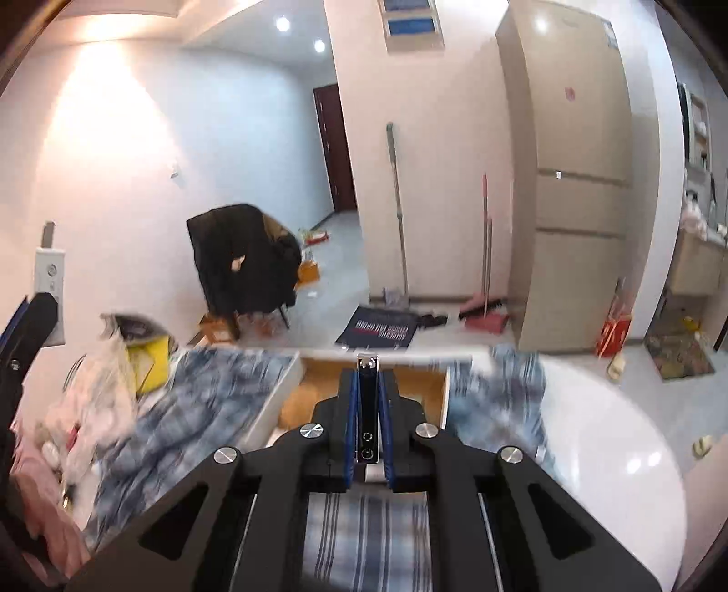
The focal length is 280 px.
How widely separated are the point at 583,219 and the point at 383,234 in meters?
1.163

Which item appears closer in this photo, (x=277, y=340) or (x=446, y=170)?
(x=446, y=170)

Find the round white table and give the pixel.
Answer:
[605, 446]

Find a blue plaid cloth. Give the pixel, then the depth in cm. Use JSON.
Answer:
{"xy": [205, 410], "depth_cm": 39.4}

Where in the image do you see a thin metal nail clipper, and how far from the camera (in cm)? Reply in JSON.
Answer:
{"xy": [367, 410], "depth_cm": 10.6}

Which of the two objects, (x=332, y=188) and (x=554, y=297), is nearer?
(x=554, y=297)

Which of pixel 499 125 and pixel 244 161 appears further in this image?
pixel 244 161

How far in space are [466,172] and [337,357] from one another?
139.3 centimetres

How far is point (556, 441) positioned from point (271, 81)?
12.672 feet

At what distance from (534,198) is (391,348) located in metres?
1.086

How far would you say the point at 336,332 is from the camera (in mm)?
1809

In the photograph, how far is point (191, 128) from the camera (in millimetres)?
1599

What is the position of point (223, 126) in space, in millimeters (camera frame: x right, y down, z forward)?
(-1270, -1618, 1933)

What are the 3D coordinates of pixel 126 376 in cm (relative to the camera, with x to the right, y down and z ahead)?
(-46.9, 14.3, 39.4)

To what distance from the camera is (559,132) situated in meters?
0.741

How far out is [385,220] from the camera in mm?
1658

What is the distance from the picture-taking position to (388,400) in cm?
9.5

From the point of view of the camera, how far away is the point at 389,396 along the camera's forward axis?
0.317ft

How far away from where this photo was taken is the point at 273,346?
1.760 metres

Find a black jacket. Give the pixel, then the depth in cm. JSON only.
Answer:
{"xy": [241, 264], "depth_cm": 143.7}

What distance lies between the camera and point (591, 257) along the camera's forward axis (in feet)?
3.143

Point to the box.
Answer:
(314,387)
